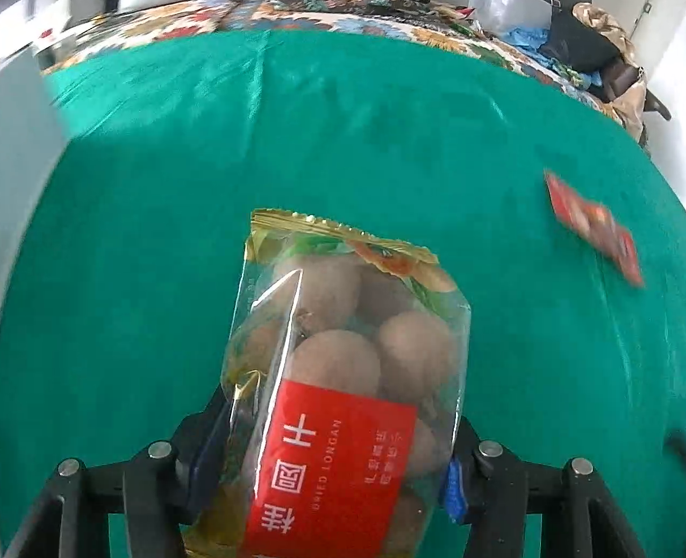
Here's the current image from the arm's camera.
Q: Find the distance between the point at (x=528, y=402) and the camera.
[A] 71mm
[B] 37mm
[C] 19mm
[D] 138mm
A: D
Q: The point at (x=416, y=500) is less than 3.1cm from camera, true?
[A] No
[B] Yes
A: A
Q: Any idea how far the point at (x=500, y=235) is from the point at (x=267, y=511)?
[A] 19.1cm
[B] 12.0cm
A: A
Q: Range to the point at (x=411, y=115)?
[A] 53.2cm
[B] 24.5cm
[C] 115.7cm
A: B
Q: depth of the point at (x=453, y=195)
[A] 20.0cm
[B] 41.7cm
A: A
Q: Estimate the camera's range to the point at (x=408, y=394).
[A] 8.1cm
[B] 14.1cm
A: A
